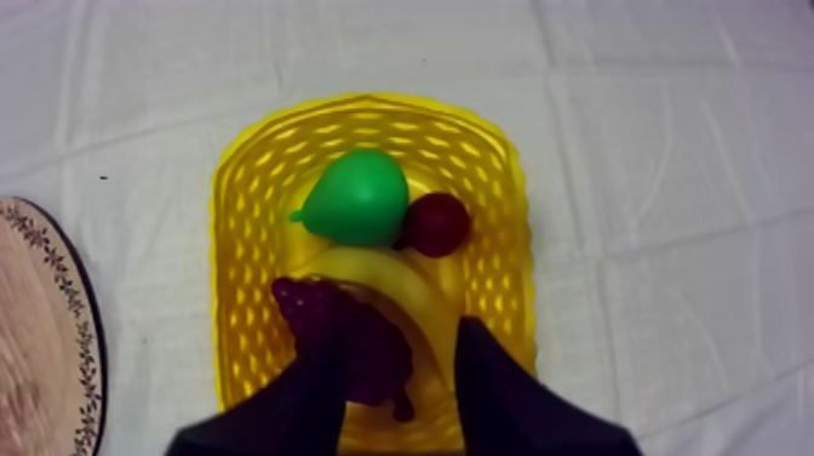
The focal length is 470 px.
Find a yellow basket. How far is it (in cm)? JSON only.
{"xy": [242, 218], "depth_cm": 27.8}
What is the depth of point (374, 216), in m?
0.305
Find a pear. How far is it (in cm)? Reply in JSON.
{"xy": [356, 194], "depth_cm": 30.0}
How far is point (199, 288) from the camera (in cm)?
33.9
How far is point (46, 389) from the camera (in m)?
0.312
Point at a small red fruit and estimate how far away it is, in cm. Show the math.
Pixel: (436, 224)
Edges: (426, 255), (450, 194)
Span in the image = √((450 − 426)² + (255 − 194)²) = 66 px
Physical span ≈ 4.6 cm
Depth = focal length × physical span ÷ span in the image = 470 × 4.6 ÷ 66 = 32.8 cm
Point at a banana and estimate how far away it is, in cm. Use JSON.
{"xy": [412, 291], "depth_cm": 31.5}
